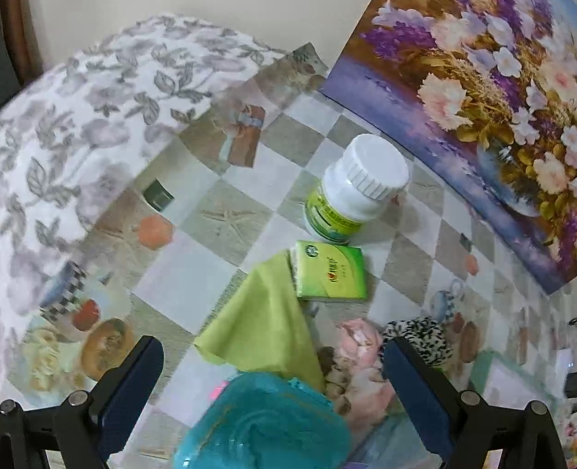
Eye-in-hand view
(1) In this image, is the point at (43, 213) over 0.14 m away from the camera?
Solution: Yep.
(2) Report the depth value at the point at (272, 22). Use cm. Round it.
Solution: Depth: 39 cm.
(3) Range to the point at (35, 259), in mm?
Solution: I'd estimate 177 mm.
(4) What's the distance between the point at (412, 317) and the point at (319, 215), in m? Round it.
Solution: ~0.15 m
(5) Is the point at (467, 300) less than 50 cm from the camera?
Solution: Yep.
